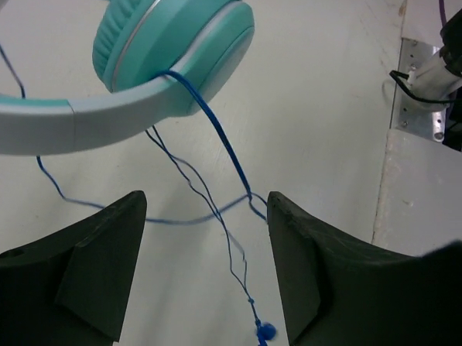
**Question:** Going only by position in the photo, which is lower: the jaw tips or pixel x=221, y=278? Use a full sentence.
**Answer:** Pixel x=221, y=278 is lower in the photo.

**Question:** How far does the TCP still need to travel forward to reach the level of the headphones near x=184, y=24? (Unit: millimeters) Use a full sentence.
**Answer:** To be level with the headphones near x=184, y=24, the gripper must still advance 40 mm.

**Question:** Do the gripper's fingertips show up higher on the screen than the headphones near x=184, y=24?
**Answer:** No.

